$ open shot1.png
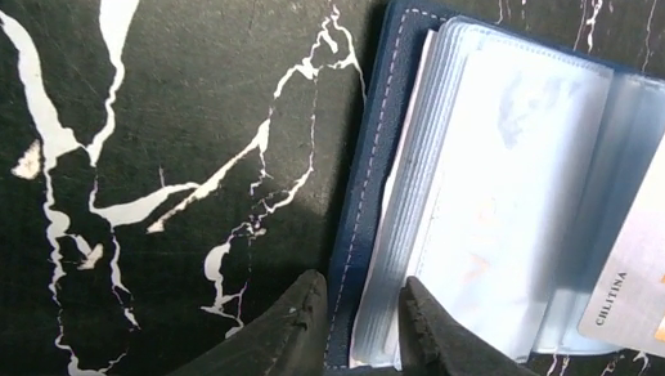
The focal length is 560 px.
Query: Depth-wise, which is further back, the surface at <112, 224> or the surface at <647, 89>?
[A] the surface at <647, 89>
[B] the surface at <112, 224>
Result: A
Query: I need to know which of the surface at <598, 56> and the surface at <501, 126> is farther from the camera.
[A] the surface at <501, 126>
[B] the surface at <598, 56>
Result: B
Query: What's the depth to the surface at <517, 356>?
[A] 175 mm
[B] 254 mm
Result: A
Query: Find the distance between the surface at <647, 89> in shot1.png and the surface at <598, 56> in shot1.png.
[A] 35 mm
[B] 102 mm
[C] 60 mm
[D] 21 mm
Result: D
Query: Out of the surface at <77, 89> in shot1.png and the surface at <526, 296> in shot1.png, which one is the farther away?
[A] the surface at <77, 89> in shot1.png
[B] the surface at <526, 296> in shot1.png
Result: B
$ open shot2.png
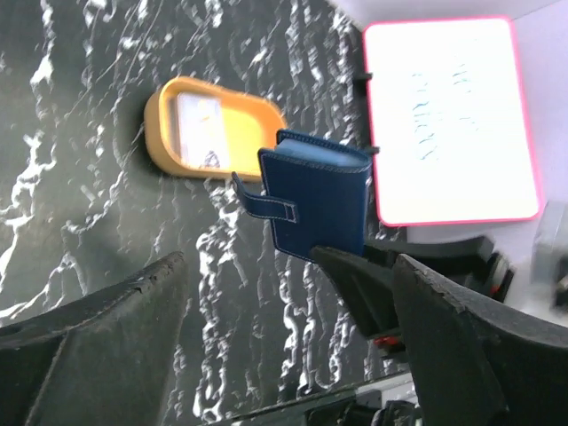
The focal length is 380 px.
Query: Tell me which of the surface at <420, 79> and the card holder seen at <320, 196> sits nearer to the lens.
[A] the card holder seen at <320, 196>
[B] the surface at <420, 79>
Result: A
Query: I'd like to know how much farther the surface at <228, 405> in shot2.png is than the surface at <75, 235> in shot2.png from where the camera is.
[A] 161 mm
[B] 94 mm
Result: B
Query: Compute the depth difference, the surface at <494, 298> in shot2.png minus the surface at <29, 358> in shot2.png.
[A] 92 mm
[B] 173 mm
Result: B
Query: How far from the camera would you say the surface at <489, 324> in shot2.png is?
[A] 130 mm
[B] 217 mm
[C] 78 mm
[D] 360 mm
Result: C
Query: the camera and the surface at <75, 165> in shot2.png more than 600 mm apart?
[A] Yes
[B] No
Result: B
